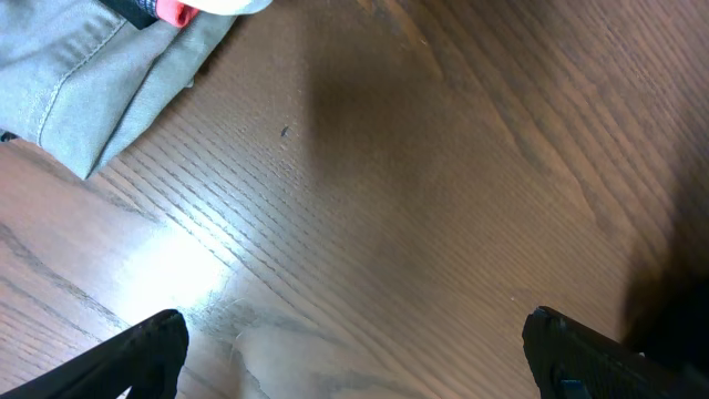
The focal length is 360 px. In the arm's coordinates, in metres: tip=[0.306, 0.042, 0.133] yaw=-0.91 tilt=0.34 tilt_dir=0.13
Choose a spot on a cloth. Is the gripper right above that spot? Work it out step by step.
Cloth: at (94, 72)
Where the gripper would land: (317, 215)
Offset right in the picture: about -0.102 m
Offset up in the picture: about 0.078 m
Picture right, in the arm's axes = (cos(yaw), sin(yaw)) = (cos(-0.91), sin(-0.91)) = (0.614, -0.790)
Picture up, in the arm's axes = (-sin(yaw), cos(yaw)) = (0.790, 0.614)
Move = offset right * picture right + offset up * picture up = -0.102 * (0.614, -0.790) + 0.078 * (0.790, 0.614) = (-0.001, 0.128) m
New position = tip + move = (0.306, 0.042) + (-0.001, 0.128) = (0.305, 0.170) m
Distance to move = sqrt((-0.001)^2 + 0.128^2) = 0.128 m
Lined up (within 0.02 m)? 0.128 >= 0.02, so no
